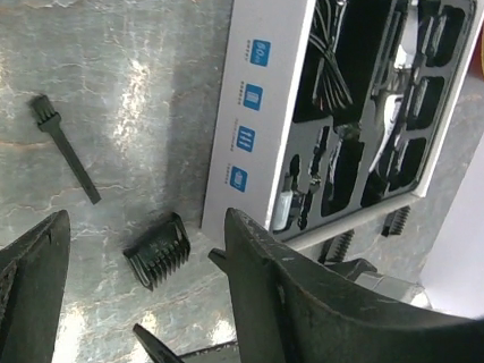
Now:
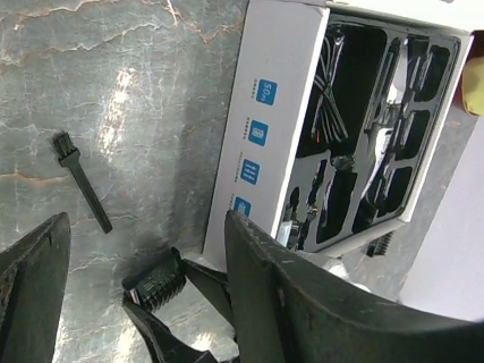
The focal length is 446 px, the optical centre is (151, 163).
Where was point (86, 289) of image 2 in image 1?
[76, 263]
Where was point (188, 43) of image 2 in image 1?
[175, 2]
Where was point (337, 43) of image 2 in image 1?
[339, 3]
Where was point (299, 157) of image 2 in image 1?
[297, 121]
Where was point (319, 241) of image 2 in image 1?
[324, 214]
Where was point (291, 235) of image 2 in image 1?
[293, 207]
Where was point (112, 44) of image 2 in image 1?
[91, 2]
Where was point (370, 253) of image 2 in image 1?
[385, 233]
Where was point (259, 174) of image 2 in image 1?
[254, 140]
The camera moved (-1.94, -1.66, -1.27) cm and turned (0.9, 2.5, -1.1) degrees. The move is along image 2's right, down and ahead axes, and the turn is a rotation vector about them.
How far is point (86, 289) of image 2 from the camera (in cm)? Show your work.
Match in image 1: (76, 263)
Lens distortion: small
With the camera's turn undone = (76, 263) rotated by (-0.9, -2.5, 1.1) degrees = (54, 270)
Disparity in x = 54 - 86 = -32 px
Pixels from centre = 54 - 151 = -97 px
Depth = (focal length × move right - pixels from centre × move ahead) / disparity = (446 × (-1.94) - (-97) × (-1.27)) / (-32) = (-865.24 - 123.19) / (-32) = -988.43 / (-32) = 30.9 cm
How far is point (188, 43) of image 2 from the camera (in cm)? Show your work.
Match in image 1: (175, 2)
Lens distortion: small
With the camera's turn undone = (175, 2) rotated by (-0.9, -2.5, 1.1) degrees = (158, 10)
Disparity in y = 10 - 43 = -33 px
Pixels from centre = 10 - 163 = -153 px
Depth = (focal length × move down - pixels from centre × move ahead) / disparity = (446 × (-1.66) - (-153) × (-1.27)) / (-33) = (-740.36 - 194.31) / (-33) = -934.67 / (-33) = 28.3 cm
